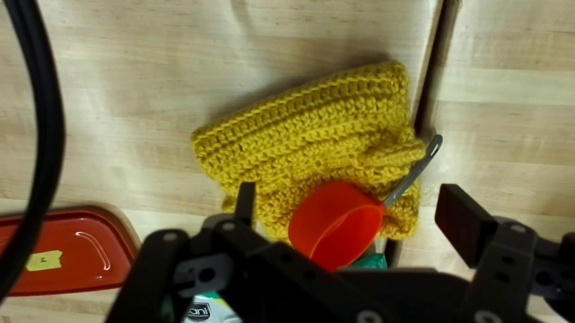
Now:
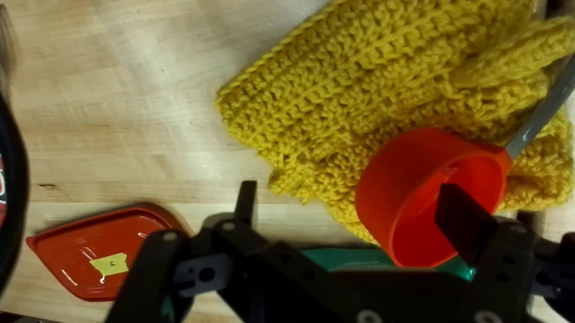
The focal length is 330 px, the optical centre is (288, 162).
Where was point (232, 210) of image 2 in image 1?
[178, 219]
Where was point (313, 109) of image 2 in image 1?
[267, 160]
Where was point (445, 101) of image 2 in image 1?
[353, 168]
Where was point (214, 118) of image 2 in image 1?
[179, 145]
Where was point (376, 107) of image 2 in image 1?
[310, 165]
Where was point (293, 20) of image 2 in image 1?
[257, 87]
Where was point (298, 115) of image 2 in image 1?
[255, 162]
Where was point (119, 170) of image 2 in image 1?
[71, 175]
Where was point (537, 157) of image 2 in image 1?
[400, 207]
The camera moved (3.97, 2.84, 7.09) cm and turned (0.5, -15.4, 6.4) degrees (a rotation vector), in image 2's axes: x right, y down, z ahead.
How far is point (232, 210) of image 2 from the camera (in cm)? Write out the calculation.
In image 1: (178, 219)
Lens distortion: small
Without the rotation = (178, 219) rotated by (-0.5, 15.4, -6.4) degrees = (277, 226)
Shift in x = 277 − 232 = 45 px
Pixels from centre = 277 − 288 = -11 px
Depth = (focal length × move right − pixels from centre × move ahead) ÷ shift = (330 × 3.97 − (-11) × 7.09) ÷ 45 = (1310.1 − (-77.99)) ÷ 45 = 1388.09 ÷ 45 = 30.8 cm
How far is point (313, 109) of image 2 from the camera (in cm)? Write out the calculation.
In image 1: (267, 160)
Lens distortion: small
Without the rotation = (267, 160) rotated by (-0.5, 15.4, -6.4) degrees = (357, 160)
Shift in y = 160 − 109 = 51 px
Pixels from centre = 160 − 162 = -2 px
Depth = (focal length × move down − pixels from centre × move ahead) ÷ shift = (330 × 2.84 − (-2) × 7.09) ÷ 51 = (937.2 − (-14.18)) ÷ 51 = 951.38 ÷ 51 = 18.7 cm
